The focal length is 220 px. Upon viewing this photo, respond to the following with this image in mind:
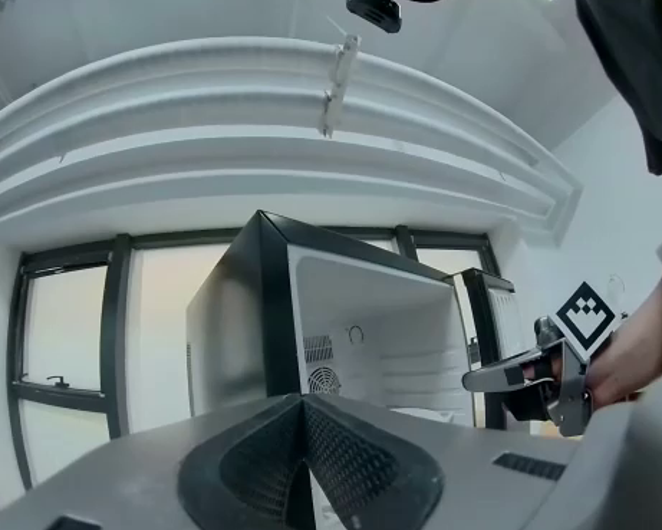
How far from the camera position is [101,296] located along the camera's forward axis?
2.490 feet

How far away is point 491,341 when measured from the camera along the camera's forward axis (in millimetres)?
341

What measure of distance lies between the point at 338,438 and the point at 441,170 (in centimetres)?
150.5

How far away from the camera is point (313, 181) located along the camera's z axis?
1.018 metres

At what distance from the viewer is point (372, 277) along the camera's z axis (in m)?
0.232

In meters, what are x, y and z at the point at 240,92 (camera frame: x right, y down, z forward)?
(-0.306, -0.651, 0.659)

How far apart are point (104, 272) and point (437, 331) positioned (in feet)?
4.861

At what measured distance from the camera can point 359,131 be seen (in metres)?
0.900

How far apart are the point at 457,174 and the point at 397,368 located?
52.77 inches

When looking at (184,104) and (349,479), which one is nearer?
(349,479)

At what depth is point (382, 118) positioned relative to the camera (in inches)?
34.20

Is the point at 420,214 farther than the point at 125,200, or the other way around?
the point at 420,214

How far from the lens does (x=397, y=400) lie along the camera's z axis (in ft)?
1.384

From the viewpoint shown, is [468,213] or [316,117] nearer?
[316,117]

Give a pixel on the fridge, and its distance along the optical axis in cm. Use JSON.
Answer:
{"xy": [263, 339], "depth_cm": 11.0}

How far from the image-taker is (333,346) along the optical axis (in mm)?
416

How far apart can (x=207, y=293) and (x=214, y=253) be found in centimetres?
96.8

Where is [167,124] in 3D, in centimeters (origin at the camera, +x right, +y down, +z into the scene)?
(-60.0, -57.0, 62.8)
